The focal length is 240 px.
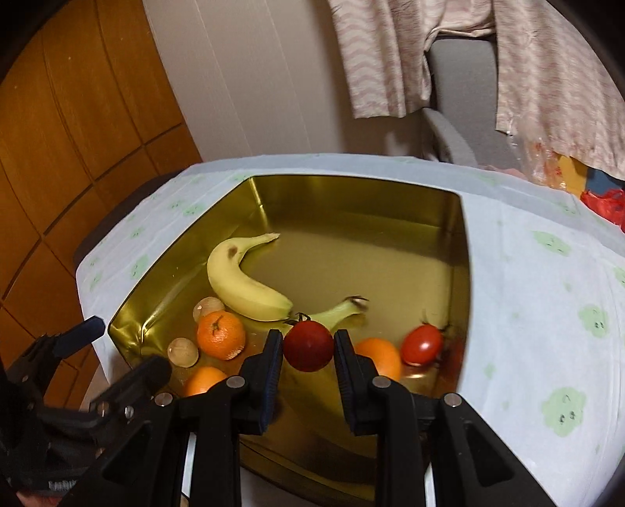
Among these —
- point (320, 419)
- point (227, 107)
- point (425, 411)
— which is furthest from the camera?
point (227, 107)

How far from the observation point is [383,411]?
65mm

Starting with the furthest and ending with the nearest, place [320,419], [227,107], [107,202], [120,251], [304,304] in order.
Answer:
[227,107], [107,202], [120,251], [304,304], [320,419]

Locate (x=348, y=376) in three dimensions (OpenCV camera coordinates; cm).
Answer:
(1.6, 3.9, 8.4)

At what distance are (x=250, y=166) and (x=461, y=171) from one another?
1.451 ft

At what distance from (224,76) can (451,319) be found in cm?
152.3

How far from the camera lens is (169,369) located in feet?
0.36

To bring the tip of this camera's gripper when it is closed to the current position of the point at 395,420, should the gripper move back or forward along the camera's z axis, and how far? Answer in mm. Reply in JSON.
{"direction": "back", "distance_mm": 72}

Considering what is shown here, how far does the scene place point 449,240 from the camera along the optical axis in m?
0.23

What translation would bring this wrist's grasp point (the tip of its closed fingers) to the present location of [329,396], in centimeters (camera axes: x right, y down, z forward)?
(1.5, 5.1, 2.4)

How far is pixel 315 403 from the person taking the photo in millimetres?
152

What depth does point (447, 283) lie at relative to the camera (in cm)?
19.6

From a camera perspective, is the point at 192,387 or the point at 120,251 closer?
the point at 192,387

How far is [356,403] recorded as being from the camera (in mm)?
70

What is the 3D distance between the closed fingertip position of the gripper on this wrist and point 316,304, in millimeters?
83

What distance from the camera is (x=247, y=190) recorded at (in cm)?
31.9

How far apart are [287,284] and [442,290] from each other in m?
0.15

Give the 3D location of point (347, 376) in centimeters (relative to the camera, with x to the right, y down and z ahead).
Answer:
(1.5, 3.9, 8.4)

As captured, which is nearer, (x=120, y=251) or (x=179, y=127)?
(x=120, y=251)

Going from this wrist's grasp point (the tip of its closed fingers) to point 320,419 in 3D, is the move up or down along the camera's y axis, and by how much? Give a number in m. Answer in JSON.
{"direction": "down", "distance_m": 0.064}

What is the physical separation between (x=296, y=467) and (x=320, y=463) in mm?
17

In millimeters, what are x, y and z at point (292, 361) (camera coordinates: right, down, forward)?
(-7, 44, 113)

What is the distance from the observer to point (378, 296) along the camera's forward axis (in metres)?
0.20

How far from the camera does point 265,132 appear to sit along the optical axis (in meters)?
1.21

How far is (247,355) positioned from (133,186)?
4.411 feet

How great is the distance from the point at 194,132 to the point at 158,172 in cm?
41.2

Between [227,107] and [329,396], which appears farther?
[227,107]
